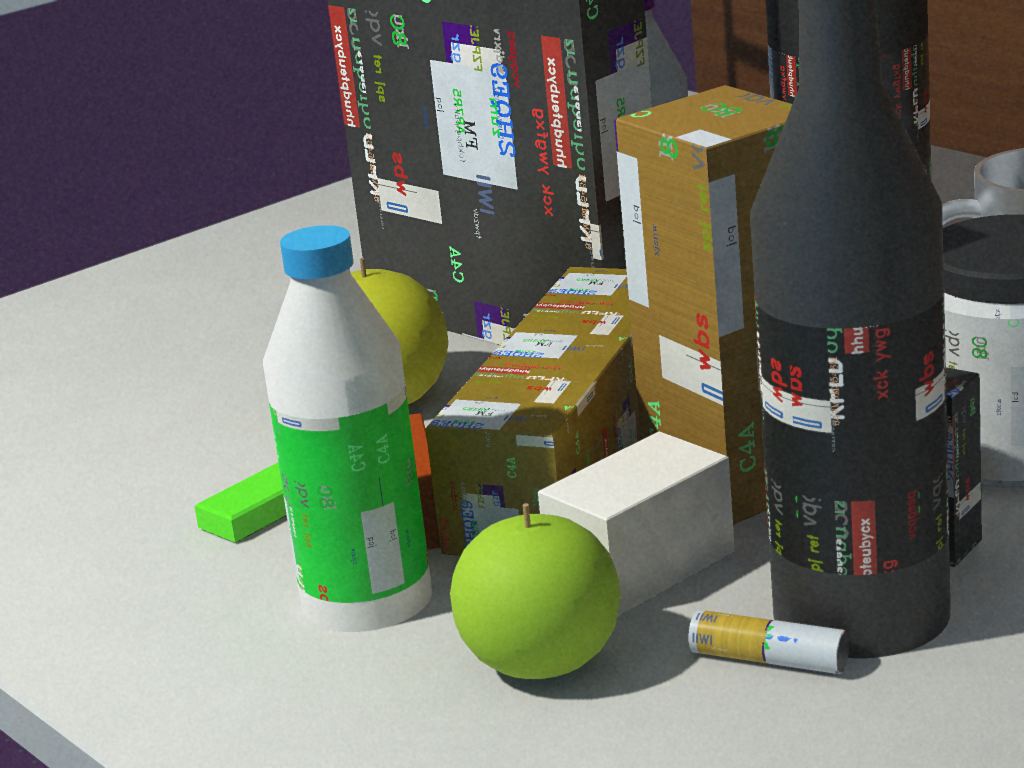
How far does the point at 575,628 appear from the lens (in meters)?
0.894

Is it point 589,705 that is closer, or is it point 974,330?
point 589,705

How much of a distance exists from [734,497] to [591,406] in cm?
8.0

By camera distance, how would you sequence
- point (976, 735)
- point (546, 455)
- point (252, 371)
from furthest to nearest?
point (252, 371), point (546, 455), point (976, 735)

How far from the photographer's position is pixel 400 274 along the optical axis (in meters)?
1.182

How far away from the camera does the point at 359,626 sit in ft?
3.202

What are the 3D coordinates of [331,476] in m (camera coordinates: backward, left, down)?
(-0.946, 0.078, 0.040)

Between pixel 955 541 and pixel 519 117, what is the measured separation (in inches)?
14.01

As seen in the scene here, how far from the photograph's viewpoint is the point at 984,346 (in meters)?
1.010

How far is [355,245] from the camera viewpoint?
143.9 cm

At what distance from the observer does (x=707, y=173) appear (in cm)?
96.2

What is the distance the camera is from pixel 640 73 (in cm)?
116.9

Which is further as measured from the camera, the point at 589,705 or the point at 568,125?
the point at 568,125

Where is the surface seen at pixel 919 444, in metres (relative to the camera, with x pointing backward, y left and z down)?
(-0.882, -0.164, 0.024)

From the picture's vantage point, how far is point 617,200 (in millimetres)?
1177

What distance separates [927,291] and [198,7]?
16.069ft

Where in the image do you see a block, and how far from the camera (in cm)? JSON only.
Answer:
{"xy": [244, 506], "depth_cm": 107.0}

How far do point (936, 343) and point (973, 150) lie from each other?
2.435 feet
